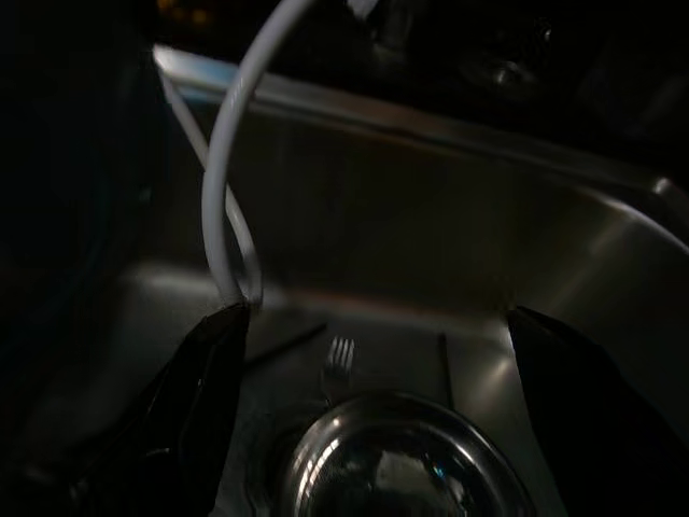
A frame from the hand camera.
<question>30 inches: is the fork near (338, 362) farther than that from the camera?</question>
<answer>no</answer>
<question>9 inches: is the shiny steel bowl near (397, 463) farther than that from the camera?</question>
<answer>yes</answer>
<question>37 inches: is the spot at pixel (324, 380) farther than that from the camera?</question>
<answer>no</answer>
<question>30 inches: is the spot at pixel (509, 141) farther than that from the camera?</question>
<answer>no</answer>
<question>26 inches: is the spot at pixel (211, 55) farther than that from the camera?</question>
<answer>no</answer>
<question>8 inches: is the spot at pixel (267, 411) farther than that from the camera?</question>
<answer>yes</answer>
<question>What's nearer the camera in this picture, the spot at pixel (559, 291) or the spot at pixel (221, 343)? Tell me briefly.</question>
<answer>The spot at pixel (221, 343), I think.</answer>
